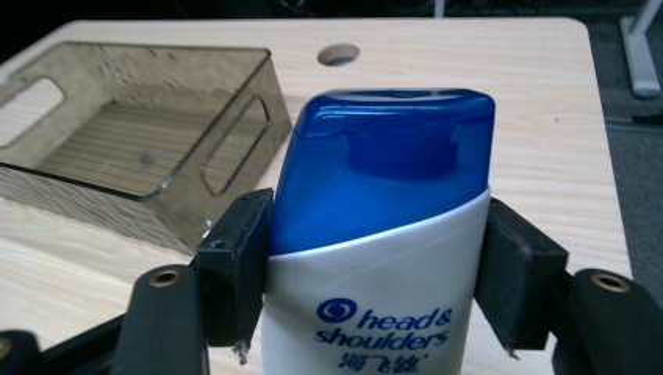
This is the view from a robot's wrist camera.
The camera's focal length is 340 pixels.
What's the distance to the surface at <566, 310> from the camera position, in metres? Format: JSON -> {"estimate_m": 0.064}
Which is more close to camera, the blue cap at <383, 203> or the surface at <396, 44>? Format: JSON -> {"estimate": "blue cap at <383, 203>"}
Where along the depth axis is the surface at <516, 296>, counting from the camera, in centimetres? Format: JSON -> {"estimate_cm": 7.1}
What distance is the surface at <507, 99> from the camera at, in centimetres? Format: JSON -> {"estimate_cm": 29.7}
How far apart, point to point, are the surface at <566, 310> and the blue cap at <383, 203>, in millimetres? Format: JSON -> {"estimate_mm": 40}
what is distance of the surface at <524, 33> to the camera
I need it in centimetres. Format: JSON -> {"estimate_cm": 35.4}
